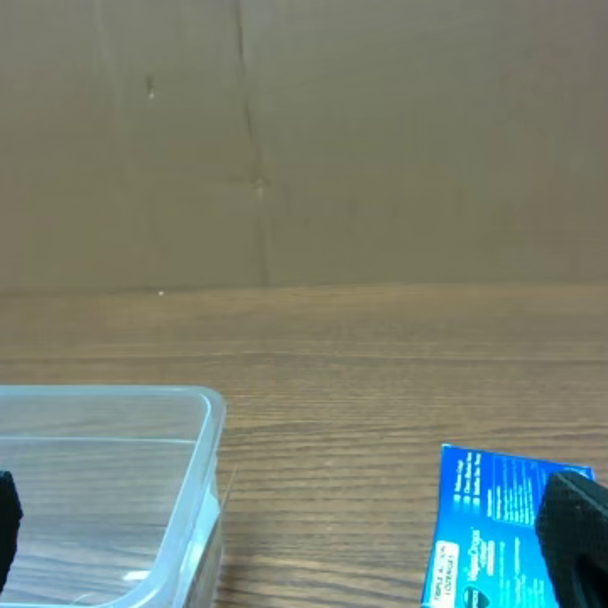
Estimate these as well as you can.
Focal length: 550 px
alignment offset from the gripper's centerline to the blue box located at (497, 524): right 11.3 cm, down 14.4 cm
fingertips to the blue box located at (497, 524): 22.6 cm
